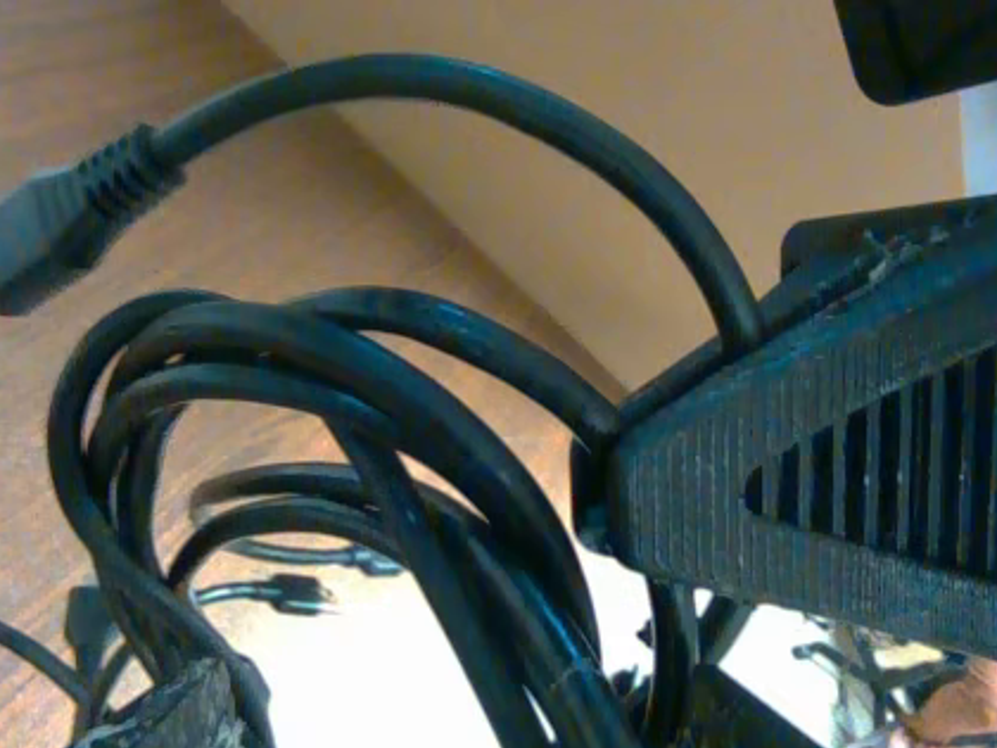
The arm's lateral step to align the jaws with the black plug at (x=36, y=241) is 0.057 m left.
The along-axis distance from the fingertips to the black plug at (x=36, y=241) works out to 0.032 m.
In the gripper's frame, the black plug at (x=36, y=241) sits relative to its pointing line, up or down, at 0.050 m up.
